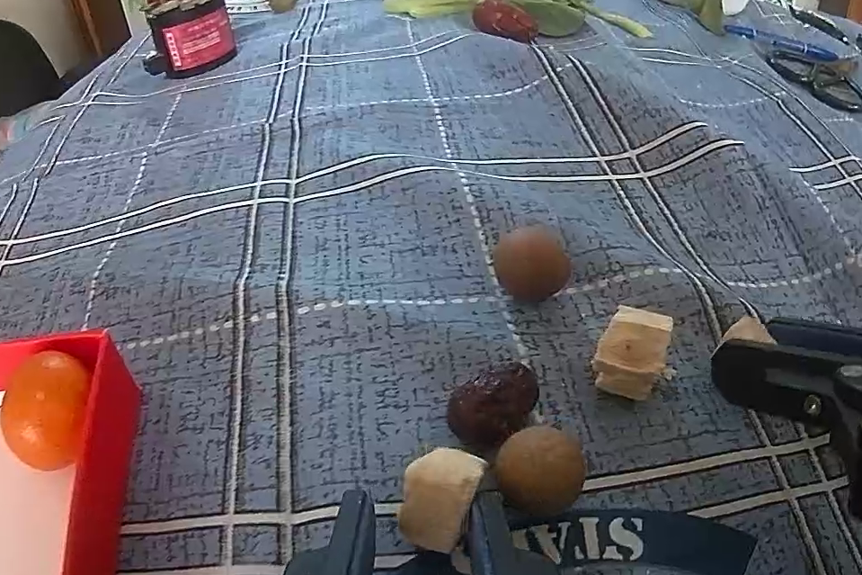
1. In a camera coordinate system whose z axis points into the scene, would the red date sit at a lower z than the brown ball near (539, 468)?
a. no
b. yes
a
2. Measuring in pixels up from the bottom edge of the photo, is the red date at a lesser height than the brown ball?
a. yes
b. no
b
